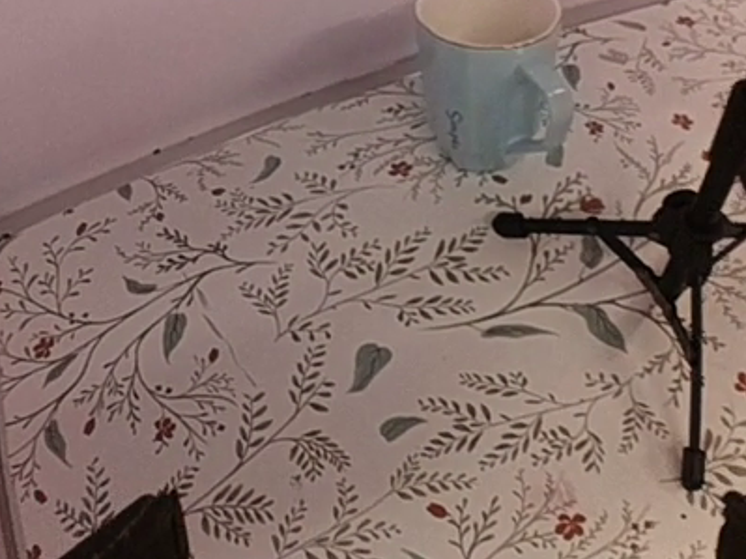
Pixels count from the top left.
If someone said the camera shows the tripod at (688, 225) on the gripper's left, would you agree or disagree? disagree
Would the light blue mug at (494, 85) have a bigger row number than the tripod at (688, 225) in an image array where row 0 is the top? no
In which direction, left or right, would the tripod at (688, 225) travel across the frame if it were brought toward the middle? left
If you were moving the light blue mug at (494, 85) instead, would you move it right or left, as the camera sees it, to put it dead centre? left
